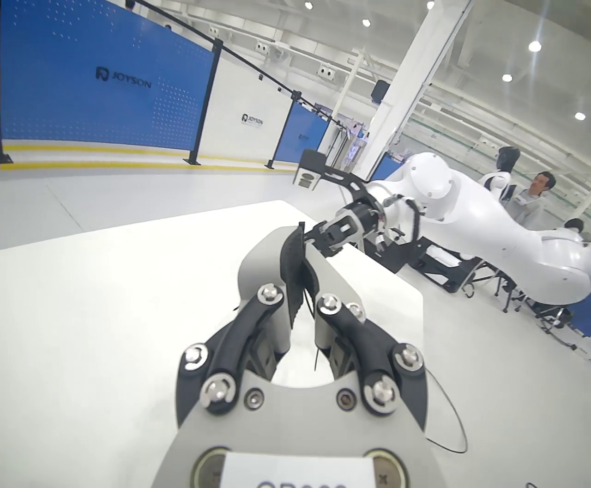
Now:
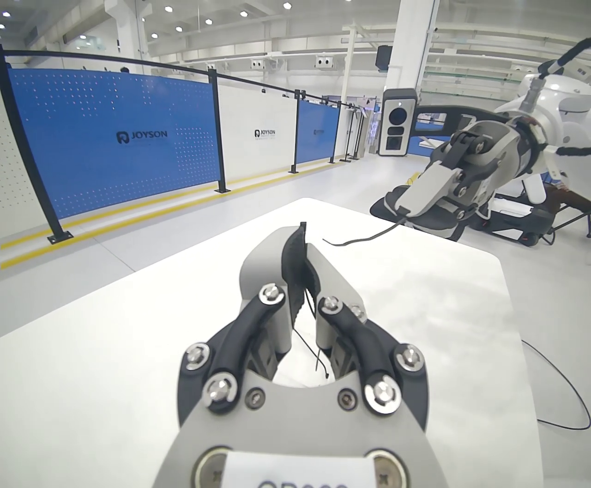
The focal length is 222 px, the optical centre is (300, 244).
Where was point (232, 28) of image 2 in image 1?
[248, 3]
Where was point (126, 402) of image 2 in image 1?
[99, 355]
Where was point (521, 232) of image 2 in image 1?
[446, 279]
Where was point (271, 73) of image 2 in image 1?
[273, 61]
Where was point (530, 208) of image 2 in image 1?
[458, 261]
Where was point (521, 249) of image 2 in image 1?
[444, 293]
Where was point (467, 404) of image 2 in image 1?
hidden
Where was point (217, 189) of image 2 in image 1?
[186, 159]
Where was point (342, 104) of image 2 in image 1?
[332, 120]
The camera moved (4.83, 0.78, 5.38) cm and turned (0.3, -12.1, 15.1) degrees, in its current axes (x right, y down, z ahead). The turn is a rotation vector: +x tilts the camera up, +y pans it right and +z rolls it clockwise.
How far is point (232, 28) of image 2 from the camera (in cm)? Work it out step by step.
Same point in image 1: (248, 3)
Lens distortion: too large to triangulate
Estimated depth ≈ 466.6 cm
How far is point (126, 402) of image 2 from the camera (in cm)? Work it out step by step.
Same point in image 1: (99, 355)
Lens distortion: too large to triangulate
Estimated depth ≈ 21.1 cm
